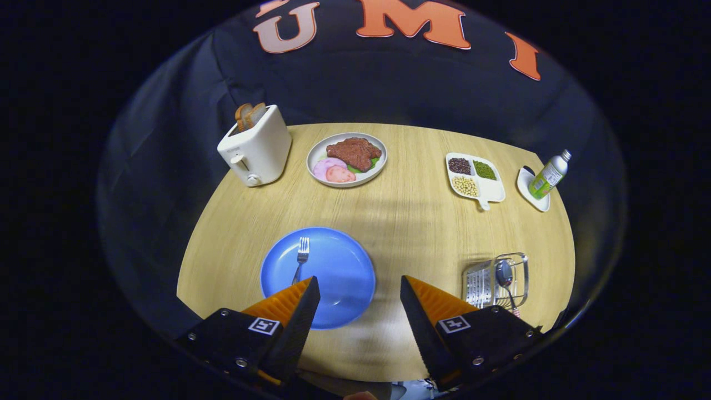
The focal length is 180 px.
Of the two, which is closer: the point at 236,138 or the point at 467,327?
the point at 467,327

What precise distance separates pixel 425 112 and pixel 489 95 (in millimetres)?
272

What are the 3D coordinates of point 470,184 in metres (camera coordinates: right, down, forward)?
(0.251, -0.061, 0.361)

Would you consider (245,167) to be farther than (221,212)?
No

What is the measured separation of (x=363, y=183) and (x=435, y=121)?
0.447 meters

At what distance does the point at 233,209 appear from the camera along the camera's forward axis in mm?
389

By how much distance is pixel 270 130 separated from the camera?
35.6cm

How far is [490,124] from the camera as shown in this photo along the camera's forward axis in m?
0.493

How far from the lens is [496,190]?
34.2 cm

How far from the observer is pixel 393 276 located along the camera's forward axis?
0.912 feet

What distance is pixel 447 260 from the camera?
281 mm

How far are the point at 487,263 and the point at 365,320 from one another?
210mm

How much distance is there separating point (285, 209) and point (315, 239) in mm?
119

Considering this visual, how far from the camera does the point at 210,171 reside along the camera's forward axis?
0.610 m

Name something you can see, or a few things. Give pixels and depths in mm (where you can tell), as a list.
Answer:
- wire cutlery holder (491, 282)
- white toaster (255, 149): 322 mm
- fork (300, 259): 300 mm
- divided white dish (474, 176): 367 mm
- worktop (411, 222): 335 mm
- green bottle (549, 174)

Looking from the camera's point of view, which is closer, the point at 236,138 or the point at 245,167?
the point at 236,138

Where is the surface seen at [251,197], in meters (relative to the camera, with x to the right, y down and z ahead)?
(-0.279, -0.029, 0.407)

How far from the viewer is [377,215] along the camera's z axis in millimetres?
352
